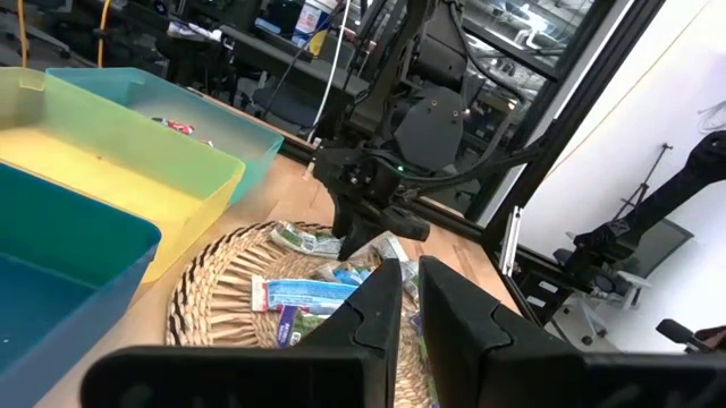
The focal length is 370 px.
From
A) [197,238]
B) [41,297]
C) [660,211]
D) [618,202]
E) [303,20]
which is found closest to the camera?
[41,297]

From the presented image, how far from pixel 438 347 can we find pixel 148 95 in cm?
64.5

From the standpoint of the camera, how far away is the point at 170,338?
255mm

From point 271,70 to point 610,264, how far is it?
0.968 m

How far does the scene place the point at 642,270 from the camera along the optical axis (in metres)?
2.108

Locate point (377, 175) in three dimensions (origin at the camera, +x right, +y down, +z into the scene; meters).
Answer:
(0.011, -0.033, 0.374)

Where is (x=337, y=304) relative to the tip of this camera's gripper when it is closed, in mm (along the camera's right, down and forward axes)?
(-37, 71, 231)

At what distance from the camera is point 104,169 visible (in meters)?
0.414

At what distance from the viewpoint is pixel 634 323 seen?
2141 millimetres

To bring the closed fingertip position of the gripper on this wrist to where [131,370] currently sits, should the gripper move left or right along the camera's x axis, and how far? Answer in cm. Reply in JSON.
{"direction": "left", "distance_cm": 3.2}

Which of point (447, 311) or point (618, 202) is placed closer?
point (447, 311)

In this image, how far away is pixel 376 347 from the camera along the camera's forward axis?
5.7 cm

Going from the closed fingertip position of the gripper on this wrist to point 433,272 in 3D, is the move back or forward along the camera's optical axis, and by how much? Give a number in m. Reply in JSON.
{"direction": "back", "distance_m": 0.020}

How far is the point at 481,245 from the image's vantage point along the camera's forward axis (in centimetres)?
80.0

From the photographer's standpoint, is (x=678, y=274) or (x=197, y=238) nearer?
(x=197, y=238)

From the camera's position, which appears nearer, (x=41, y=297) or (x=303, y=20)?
(x=41, y=297)

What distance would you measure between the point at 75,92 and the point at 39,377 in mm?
348

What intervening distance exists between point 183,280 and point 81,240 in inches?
3.05

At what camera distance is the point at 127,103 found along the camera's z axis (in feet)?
1.840

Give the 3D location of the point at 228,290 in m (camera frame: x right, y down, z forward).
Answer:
(-0.120, 0.072, 0.318)

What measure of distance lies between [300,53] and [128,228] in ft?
3.090

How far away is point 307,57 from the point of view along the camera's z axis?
1.097 meters

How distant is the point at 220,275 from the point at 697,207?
258.1 cm

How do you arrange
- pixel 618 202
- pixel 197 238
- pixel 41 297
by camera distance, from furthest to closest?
pixel 618 202 → pixel 197 238 → pixel 41 297

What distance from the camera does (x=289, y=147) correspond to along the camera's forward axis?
0.752 m

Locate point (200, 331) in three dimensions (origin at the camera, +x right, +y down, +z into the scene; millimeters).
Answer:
(-122, 91, 268)

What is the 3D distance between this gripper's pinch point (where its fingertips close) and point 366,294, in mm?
34
